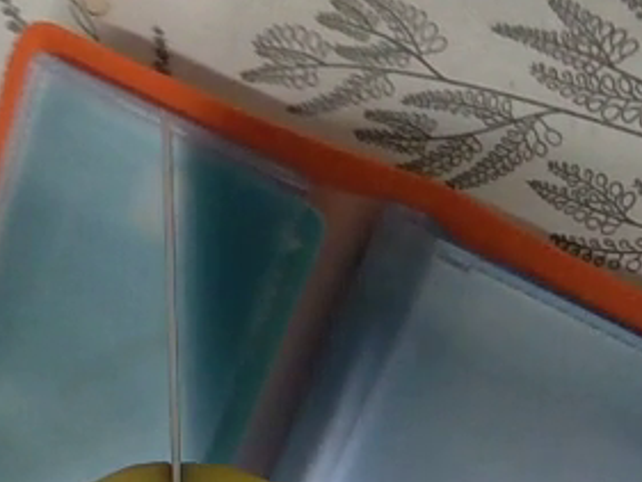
The camera's distance to point [558, 387] comes out to 5.1 inches.
The distance between the lens and point [49, 346] is 6.4 inches.
The nearer to the camera, of point [85, 261] and point [629, 355], is point [629, 355].
The camera's distance to point [85, 46] comes out to 6.1 inches.
The camera depth at point [314, 183] is 5.4 inches.
distance from point [314, 183] to point [85, 46] is roughly 2.1 inches
